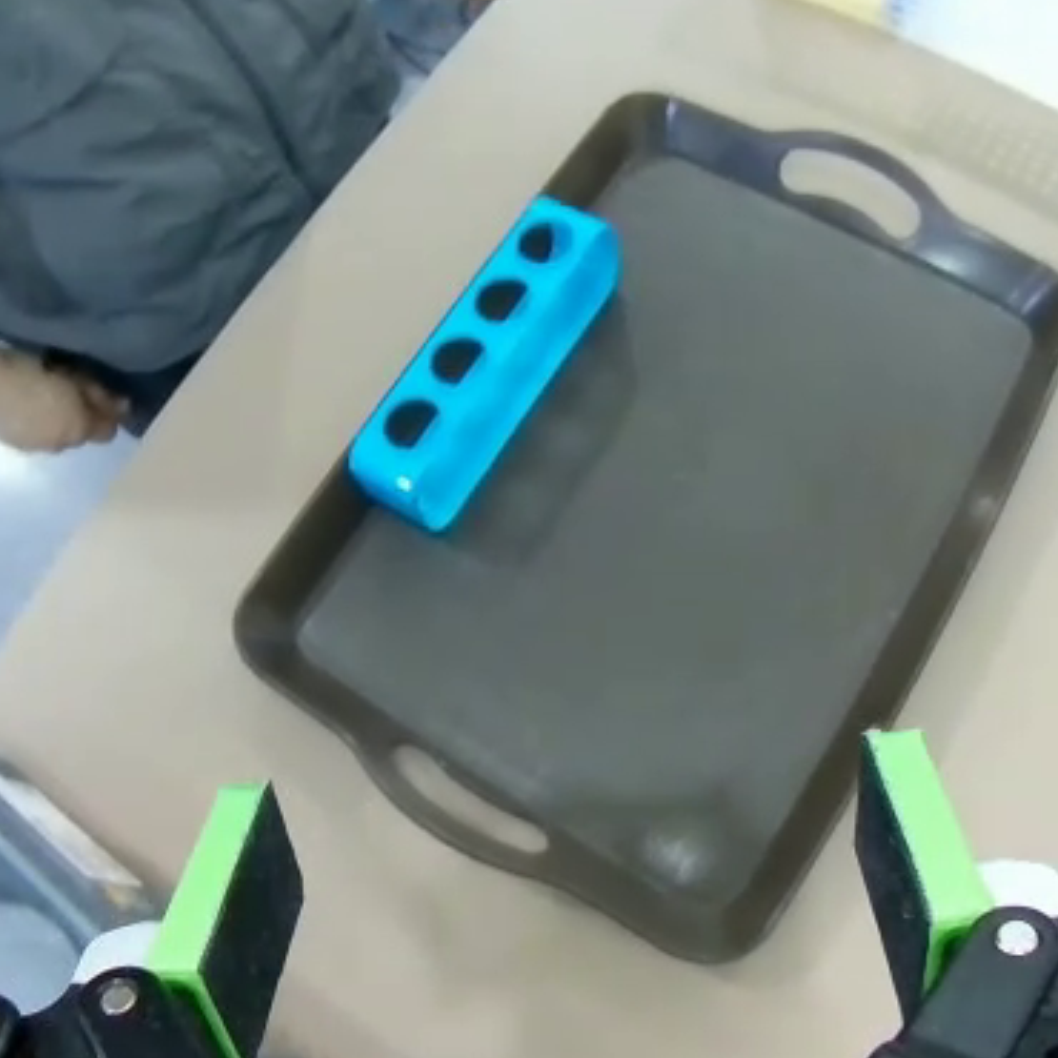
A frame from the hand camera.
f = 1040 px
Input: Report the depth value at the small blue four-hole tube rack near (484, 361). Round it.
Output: I'd estimate 48 centimetres.
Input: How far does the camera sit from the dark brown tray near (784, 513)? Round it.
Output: About 48 centimetres.
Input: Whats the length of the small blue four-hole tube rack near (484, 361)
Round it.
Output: Roughly 17 centimetres.
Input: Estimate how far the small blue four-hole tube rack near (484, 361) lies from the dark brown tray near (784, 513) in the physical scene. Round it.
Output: About 16 centimetres apart.
